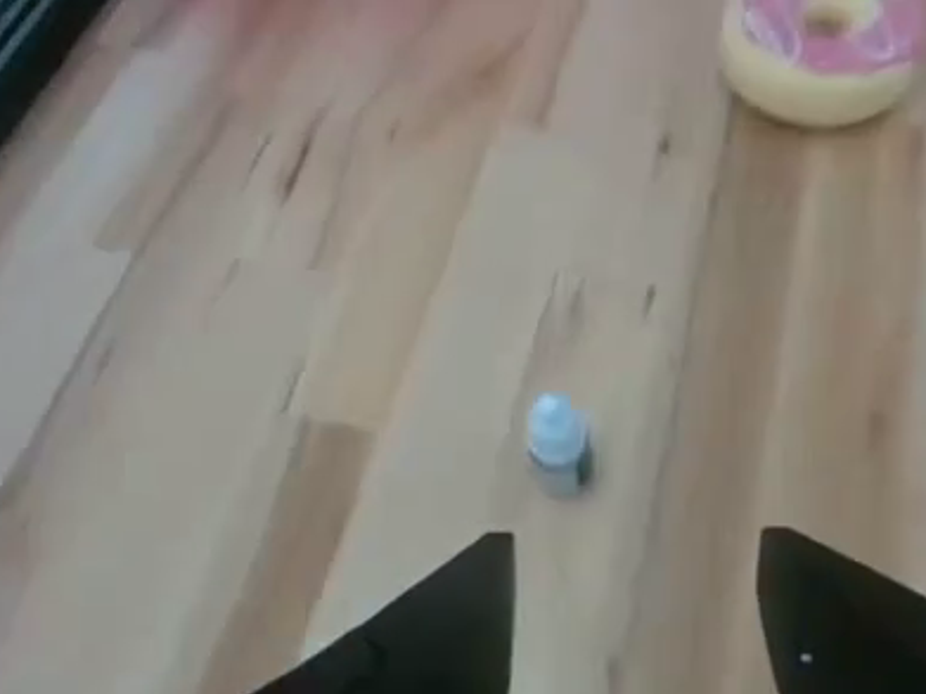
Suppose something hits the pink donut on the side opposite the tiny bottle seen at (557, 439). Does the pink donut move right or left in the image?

Left

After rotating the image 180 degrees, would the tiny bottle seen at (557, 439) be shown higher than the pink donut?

Yes

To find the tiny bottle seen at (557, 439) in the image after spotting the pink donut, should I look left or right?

Left

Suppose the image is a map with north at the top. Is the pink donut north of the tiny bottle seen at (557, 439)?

Yes

